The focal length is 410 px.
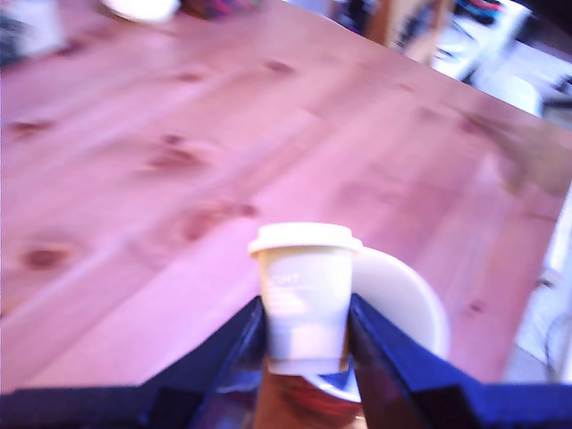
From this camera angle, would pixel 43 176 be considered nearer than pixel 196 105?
Yes

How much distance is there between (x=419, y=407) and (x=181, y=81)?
0.431 m

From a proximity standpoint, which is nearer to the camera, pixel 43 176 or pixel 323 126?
pixel 43 176

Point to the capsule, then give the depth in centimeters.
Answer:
(307, 295), 11.9 centimeters

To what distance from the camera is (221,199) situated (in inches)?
13.28

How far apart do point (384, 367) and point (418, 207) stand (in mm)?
292

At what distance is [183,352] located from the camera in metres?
0.253

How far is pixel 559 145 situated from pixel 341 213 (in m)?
0.291

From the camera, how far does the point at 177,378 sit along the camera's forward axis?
83mm

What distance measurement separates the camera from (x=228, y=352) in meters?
0.094

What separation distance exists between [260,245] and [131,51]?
16.84 inches

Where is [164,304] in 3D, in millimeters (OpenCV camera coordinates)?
(-81, 59, 272)

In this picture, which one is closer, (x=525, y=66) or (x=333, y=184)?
(x=333, y=184)

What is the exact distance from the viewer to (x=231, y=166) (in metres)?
0.365

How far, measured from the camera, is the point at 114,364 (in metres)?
0.243

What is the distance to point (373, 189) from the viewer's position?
36.9 centimetres

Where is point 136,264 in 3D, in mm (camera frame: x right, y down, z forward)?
(-106, 34, 288)

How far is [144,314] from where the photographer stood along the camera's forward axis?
0.870 feet
